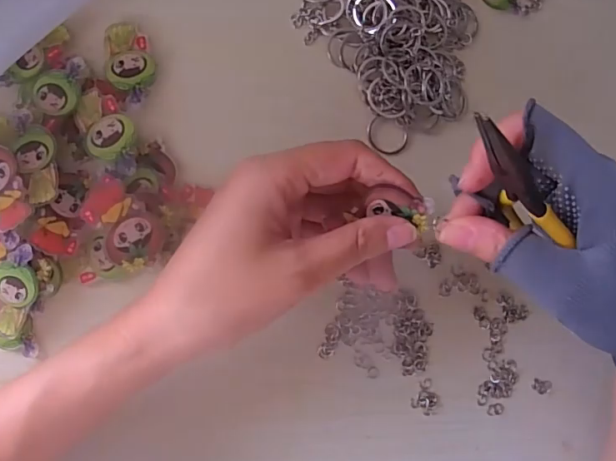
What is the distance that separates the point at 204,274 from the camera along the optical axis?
0.636ft

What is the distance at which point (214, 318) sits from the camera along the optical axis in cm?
19.0

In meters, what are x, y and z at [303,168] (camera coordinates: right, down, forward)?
(-0.002, -0.024, 0.201)

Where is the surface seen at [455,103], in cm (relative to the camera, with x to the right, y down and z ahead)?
(8.7, -7.7, 28.7)

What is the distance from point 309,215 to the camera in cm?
23.7

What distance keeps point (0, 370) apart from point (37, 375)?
71 mm

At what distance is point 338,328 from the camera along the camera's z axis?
0.915 feet

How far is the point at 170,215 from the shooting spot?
250 mm

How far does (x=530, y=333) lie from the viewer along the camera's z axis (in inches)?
12.08

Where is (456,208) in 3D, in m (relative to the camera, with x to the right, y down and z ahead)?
(0.063, -0.011, 0.214)

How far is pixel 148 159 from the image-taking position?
256 mm

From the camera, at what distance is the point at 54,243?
0.24m

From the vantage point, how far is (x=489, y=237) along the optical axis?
7.95 inches

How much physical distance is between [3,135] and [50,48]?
5.4 centimetres
